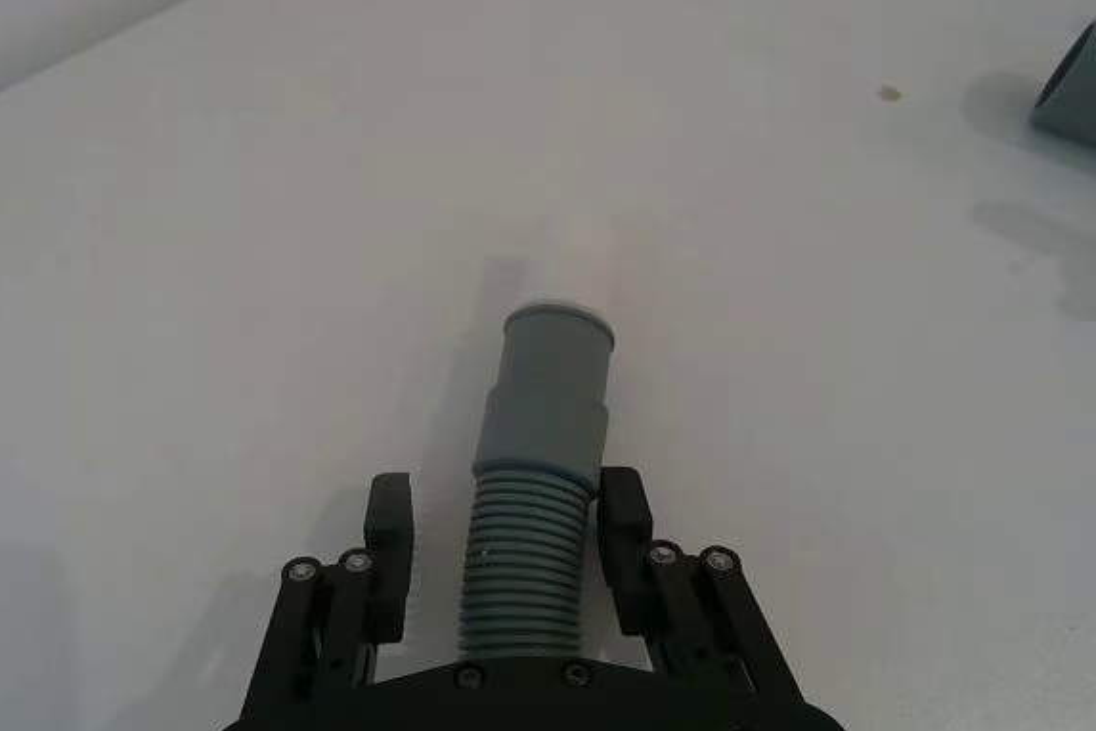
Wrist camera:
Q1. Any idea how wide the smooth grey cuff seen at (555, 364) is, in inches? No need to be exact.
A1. 1 inch

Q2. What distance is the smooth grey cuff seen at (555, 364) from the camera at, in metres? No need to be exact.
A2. 0.17 metres

